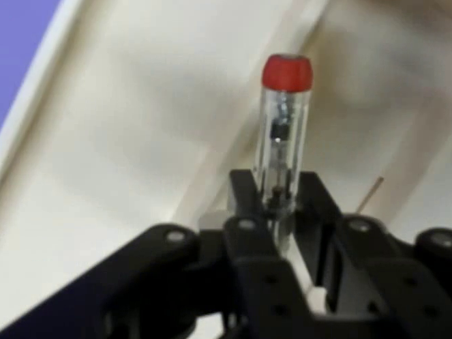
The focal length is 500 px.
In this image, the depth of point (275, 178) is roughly 15.8 centimeters.
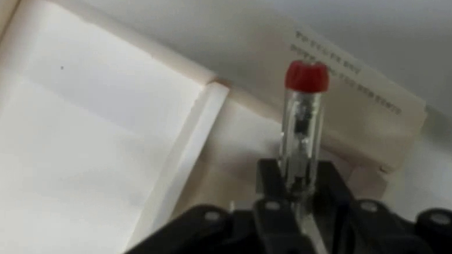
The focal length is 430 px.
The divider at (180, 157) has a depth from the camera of 18.7 centimeters.
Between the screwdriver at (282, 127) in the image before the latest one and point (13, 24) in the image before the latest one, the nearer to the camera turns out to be the screwdriver at (282, 127) in the image before the latest one.
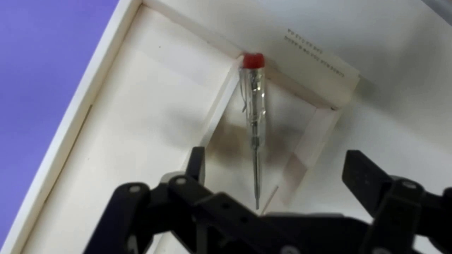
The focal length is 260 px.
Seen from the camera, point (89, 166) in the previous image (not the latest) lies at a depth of 17.8 centimeters.
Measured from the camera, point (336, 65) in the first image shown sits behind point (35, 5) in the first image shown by 4.0 centimeters.
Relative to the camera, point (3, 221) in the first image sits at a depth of 22.8 centimeters.
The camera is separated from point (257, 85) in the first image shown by 23.2 centimeters.
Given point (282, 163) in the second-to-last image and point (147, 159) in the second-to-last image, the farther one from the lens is point (147, 159) in the second-to-last image.
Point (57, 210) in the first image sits 23.3 centimeters from the camera.
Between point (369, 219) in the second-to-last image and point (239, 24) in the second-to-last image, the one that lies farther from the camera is point (239, 24) in the second-to-last image.
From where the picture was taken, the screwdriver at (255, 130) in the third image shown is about 22.5 centimeters away.
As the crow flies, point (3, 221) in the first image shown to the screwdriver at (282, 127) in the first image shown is 14.7 centimeters.
